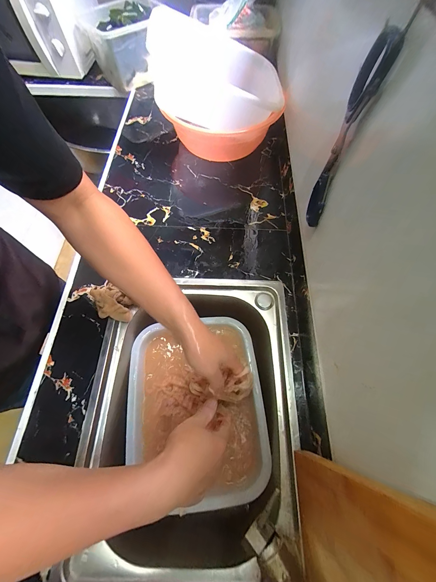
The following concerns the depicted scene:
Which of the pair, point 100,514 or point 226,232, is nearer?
point 100,514

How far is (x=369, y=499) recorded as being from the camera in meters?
0.194

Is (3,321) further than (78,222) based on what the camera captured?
Yes

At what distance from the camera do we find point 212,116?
2.649 feet

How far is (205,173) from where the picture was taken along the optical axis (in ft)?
2.139

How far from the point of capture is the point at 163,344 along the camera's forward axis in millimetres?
518

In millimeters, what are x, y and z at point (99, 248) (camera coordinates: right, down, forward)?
(-159, -57, 323)

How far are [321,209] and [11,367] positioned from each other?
624 millimetres

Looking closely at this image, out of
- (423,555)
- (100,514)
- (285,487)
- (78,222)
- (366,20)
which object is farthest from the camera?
(366,20)

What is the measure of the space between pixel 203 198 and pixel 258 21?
41.4 centimetres

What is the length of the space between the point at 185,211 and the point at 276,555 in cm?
61.1

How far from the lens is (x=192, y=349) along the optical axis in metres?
0.330

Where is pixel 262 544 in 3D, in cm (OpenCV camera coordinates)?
(5.2, 29.8, 28.3)

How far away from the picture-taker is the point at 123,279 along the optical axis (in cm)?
33.4

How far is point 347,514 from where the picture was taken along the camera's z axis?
0.741 feet

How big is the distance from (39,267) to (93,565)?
54.9cm

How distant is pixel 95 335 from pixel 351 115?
784 millimetres

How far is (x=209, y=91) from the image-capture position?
740mm

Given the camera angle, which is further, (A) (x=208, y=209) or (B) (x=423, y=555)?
(A) (x=208, y=209)

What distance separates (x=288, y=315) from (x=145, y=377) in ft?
1.034

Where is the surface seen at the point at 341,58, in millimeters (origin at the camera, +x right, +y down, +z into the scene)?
(278, -520, 539)

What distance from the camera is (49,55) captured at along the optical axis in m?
0.703

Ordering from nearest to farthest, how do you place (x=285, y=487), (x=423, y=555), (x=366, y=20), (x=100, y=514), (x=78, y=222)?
(x=423, y=555) → (x=100, y=514) → (x=78, y=222) → (x=285, y=487) → (x=366, y=20)
